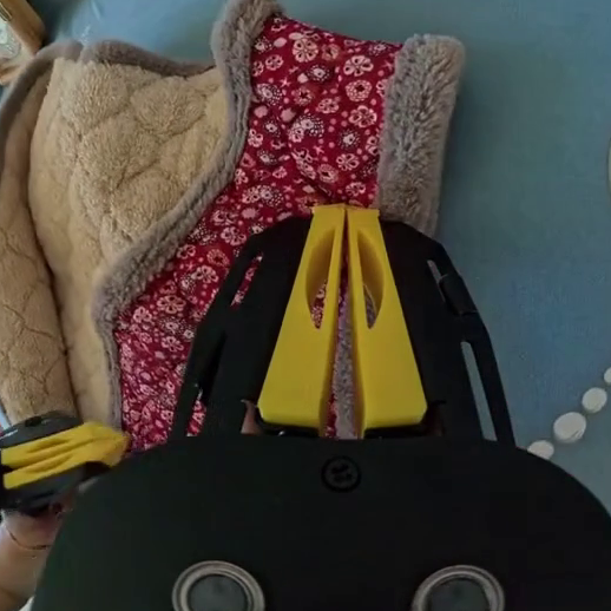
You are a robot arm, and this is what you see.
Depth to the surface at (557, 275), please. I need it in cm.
13.1 centimetres
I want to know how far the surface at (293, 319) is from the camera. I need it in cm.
8.1 centimetres
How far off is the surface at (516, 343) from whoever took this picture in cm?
14.5 centimetres
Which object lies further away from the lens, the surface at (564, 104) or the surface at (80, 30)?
the surface at (80, 30)
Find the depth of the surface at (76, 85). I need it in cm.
16.0 centimetres
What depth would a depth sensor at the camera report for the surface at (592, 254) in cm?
12.1 centimetres
